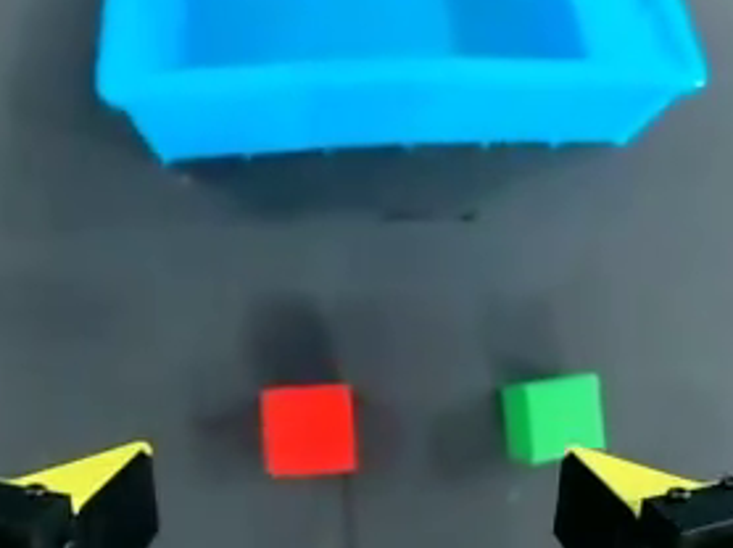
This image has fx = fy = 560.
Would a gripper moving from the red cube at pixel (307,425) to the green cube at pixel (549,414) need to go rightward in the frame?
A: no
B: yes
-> B: yes
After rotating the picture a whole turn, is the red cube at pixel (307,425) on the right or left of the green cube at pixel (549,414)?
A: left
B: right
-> A: left
